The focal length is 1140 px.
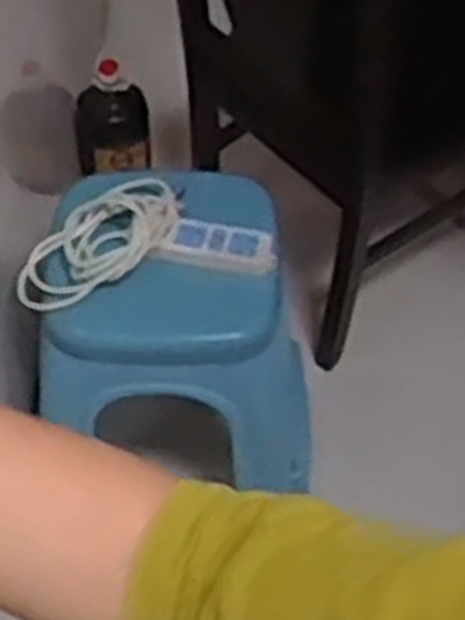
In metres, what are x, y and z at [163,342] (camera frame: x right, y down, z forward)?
(-0.079, 0.037, 1.302)

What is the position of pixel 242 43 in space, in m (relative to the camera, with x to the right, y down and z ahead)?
(0.013, -0.334, 1.412)

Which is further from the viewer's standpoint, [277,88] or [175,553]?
[277,88]

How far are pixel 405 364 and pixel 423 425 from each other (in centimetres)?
10.0

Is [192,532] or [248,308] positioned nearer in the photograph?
[192,532]

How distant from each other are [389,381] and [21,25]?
815 mm

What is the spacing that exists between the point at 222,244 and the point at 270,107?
27.4 cm

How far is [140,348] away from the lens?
130.5 cm

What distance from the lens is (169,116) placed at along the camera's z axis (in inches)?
81.74

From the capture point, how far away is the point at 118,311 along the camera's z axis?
50.99 inches

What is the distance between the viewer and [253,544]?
1.287ft

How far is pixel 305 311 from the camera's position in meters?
1.94

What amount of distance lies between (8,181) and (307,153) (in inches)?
21.80

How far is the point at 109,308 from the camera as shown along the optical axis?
129.6cm

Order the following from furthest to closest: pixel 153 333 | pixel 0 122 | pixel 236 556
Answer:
pixel 0 122, pixel 153 333, pixel 236 556

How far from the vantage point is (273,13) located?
134.8 cm

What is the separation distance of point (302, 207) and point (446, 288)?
25.4 cm

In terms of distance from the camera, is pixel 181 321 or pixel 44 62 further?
pixel 44 62

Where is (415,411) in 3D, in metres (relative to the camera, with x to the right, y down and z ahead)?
(0.283, 0.156, 1.813)

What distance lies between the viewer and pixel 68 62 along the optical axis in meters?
1.89

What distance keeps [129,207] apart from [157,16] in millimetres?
729

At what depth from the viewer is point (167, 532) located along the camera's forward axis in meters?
0.41

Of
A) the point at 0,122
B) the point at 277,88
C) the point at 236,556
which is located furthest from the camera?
the point at 0,122
